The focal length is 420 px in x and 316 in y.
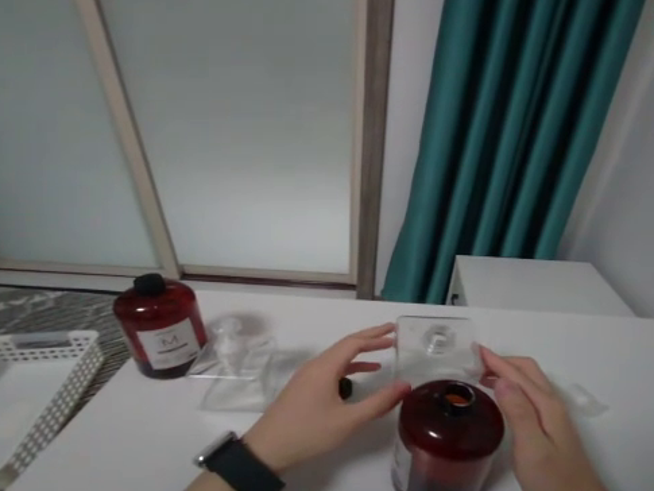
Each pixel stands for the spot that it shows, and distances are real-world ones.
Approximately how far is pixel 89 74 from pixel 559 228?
1.57 metres

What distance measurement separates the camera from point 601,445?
38.5cm

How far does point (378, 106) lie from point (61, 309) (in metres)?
0.99

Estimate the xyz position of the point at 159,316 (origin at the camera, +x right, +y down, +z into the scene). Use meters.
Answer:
(-0.163, 0.092, 0.456)

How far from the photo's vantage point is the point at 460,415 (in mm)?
293

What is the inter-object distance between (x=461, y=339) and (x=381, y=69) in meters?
1.04

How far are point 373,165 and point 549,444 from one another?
1145 millimetres

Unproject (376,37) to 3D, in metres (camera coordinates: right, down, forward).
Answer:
(0.130, -0.715, 1.038)

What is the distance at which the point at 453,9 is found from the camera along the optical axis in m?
0.86

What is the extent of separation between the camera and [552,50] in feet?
2.87

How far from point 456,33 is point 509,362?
95.2 centimetres

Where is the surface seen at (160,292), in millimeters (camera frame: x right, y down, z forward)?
(-164, 62, 461)

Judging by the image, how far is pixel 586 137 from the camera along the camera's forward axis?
38.86 inches

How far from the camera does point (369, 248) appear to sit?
1535 mm

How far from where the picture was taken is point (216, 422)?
451 mm

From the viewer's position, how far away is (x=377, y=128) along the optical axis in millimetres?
1206

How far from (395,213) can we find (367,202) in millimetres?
118

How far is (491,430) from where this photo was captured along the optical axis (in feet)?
0.96
